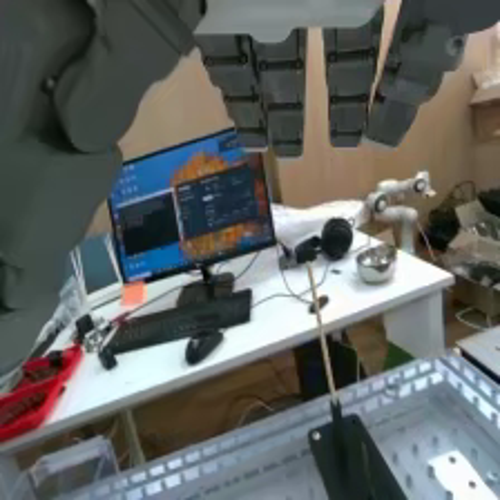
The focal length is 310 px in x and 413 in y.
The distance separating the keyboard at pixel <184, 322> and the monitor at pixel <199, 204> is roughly 31.1 centimetres.
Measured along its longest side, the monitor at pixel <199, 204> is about 53.8 centimetres.
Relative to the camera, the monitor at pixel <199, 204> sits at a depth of 103.9 centimetres.
